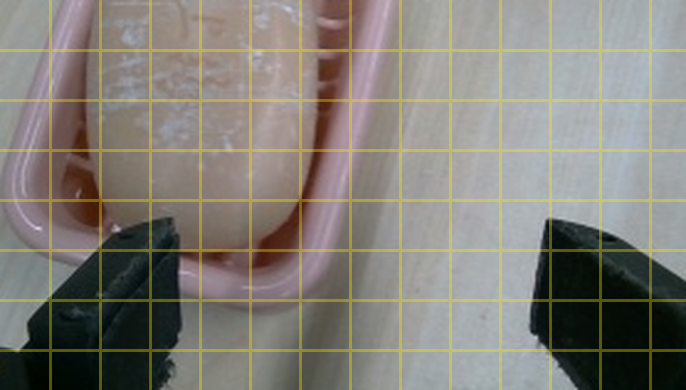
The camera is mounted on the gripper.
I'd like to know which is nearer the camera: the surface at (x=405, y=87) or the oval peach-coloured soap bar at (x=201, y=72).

the oval peach-coloured soap bar at (x=201, y=72)

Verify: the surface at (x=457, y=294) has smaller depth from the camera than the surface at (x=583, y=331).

no

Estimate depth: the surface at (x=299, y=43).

5.2 inches

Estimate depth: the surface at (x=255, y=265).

5.3 inches

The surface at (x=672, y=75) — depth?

7.3 inches

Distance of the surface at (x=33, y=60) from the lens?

6.6 inches

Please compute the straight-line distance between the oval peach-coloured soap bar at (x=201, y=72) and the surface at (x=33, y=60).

3.2 inches

